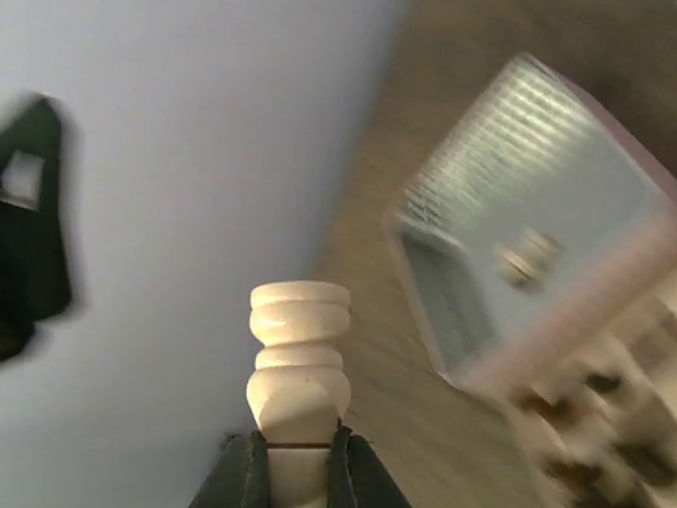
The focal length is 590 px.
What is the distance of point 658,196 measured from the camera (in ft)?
1.012

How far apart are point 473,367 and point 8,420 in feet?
1.764

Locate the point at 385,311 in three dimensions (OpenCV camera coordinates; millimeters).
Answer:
(42, 53, 551)

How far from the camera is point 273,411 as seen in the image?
0.301ft

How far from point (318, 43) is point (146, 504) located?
627mm

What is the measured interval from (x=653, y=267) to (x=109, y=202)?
0.549 metres

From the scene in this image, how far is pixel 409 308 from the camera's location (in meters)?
0.522

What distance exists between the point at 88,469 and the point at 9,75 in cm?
46.1

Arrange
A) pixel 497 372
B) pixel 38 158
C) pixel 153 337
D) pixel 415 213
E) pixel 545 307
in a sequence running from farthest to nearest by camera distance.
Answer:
pixel 153 337 > pixel 415 213 > pixel 497 372 > pixel 545 307 > pixel 38 158

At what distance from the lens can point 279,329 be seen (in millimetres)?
100

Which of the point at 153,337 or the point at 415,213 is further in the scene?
the point at 153,337

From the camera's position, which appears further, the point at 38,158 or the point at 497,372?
the point at 497,372

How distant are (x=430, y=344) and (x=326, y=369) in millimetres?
331

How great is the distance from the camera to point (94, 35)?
63.0 cm

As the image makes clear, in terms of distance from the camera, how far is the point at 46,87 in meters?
0.613

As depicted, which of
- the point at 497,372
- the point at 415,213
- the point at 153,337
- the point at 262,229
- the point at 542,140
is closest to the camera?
the point at 497,372

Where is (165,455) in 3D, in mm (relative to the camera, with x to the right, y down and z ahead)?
(-219, 255, 730)

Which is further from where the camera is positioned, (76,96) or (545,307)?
(76,96)

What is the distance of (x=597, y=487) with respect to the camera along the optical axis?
0.306 m

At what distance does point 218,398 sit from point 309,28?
1.599 feet

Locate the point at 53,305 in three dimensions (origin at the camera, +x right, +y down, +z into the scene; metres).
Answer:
(-0.099, 0.018, 0.198)

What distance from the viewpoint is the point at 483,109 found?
45.5 cm

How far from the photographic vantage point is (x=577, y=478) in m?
0.300
